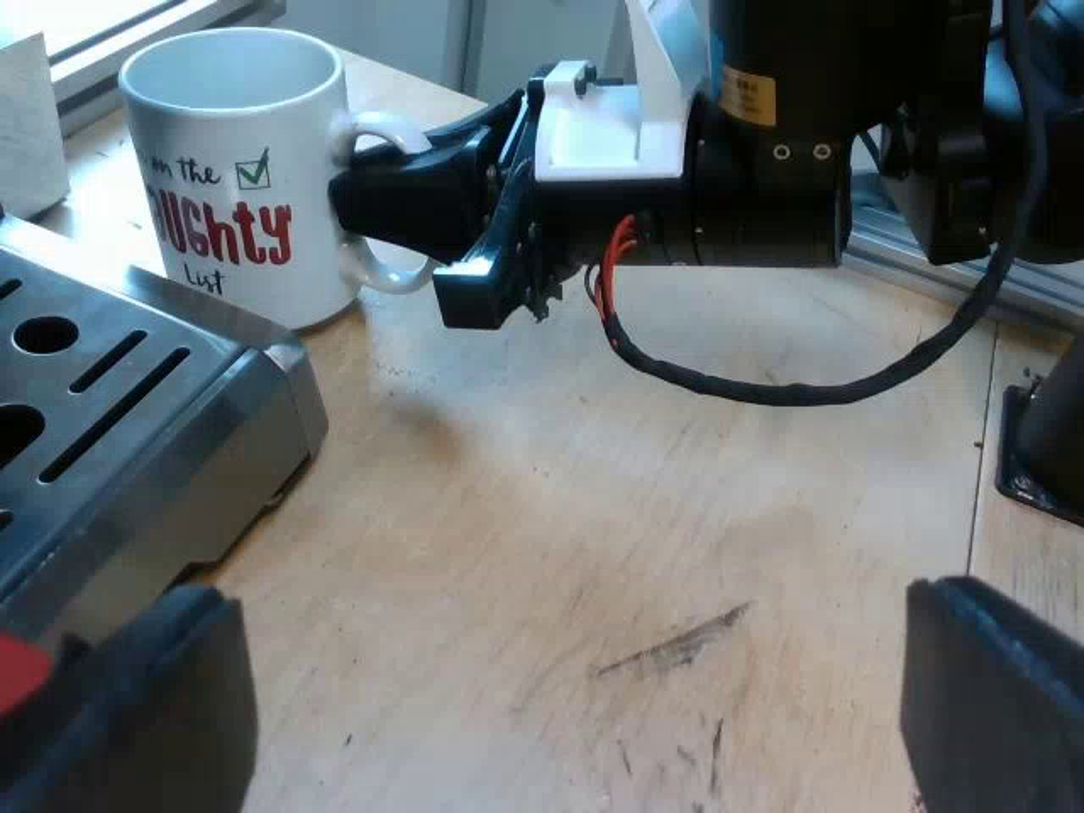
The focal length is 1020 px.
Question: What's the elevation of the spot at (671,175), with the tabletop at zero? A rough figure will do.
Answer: 5 inches

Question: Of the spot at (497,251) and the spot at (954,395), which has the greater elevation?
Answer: the spot at (497,251)

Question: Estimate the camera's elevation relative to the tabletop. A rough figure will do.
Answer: 11 inches

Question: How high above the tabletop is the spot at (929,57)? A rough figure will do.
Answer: 7 inches

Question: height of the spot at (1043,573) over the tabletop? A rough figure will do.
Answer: 0 inches

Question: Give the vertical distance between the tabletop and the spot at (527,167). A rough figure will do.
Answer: 5 inches

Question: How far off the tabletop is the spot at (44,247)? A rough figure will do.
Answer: 2 inches

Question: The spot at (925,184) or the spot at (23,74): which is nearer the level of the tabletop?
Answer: the spot at (23,74)

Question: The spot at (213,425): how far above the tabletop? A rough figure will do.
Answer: 2 inches

